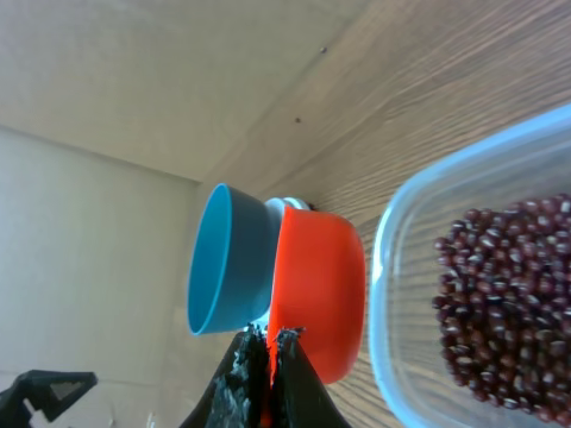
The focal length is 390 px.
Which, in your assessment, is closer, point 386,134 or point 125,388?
point 386,134

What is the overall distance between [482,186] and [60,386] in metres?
0.506

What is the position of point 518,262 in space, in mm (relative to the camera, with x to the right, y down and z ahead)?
(106, 22, 178)

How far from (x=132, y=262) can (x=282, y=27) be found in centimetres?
86.9

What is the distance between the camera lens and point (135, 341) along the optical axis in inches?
44.02

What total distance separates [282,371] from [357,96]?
1.239ft

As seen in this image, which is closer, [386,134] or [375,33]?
[386,134]

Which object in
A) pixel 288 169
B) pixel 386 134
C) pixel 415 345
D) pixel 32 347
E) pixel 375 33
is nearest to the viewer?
pixel 415 345

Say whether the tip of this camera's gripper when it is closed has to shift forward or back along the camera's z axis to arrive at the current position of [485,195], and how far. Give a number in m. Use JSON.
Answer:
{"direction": "forward", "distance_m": 0.081}

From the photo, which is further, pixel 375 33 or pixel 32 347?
pixel 32 347

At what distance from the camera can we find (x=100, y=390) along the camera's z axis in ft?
3.504

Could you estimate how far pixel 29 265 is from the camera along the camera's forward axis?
1031 millimetres

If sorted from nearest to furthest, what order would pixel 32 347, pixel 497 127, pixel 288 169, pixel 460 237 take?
pixel 460 237 → pixel 497 127 → pixel 288 169 → pixel 32 347

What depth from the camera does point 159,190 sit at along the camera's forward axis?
1.176 metres

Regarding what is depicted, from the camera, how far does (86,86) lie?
72.5 centimetres

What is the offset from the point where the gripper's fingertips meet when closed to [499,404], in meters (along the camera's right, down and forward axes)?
(0.095, 0.048, 0.074)

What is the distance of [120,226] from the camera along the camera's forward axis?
1127mm

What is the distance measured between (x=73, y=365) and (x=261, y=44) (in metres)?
0.997

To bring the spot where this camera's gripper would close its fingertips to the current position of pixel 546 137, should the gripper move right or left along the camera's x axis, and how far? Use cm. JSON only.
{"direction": "right", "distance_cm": 9.2}

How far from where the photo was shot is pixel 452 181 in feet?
0.563

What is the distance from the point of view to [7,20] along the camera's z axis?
56.8 cm

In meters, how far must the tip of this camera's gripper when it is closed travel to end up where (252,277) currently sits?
0.276

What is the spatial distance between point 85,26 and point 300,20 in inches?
12.69

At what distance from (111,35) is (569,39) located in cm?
57.3

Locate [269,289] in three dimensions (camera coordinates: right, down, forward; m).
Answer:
(-0.016, 0.075, 0.385)

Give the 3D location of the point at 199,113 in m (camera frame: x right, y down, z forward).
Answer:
(-0.171, -0.200, 0.762)

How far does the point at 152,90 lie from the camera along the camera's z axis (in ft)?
2.316
